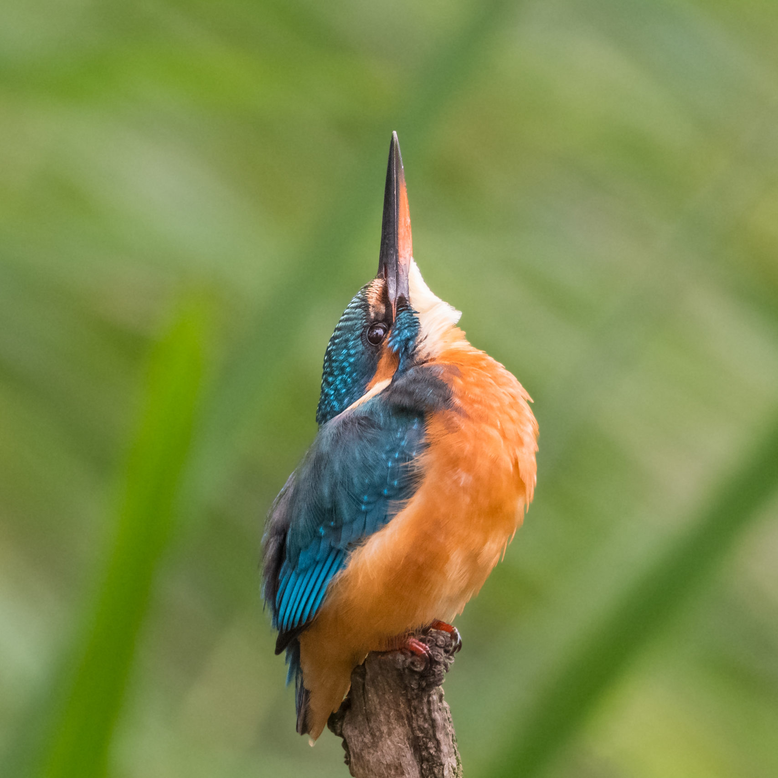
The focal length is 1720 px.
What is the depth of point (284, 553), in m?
0.427
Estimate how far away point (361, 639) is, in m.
0.413
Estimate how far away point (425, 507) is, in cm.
42.0
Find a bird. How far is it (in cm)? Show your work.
Position in the image: (392, 482)
Endpoints: (313, 743), (397, 141)
Size in the image = √((397 - 313)² + (743 - 141)²) = 608 px
Real size ≈ 15.0 cm
Depth = focal length · real size / size in the image = 1720 · 15.0 / 608 = 42.4 cm
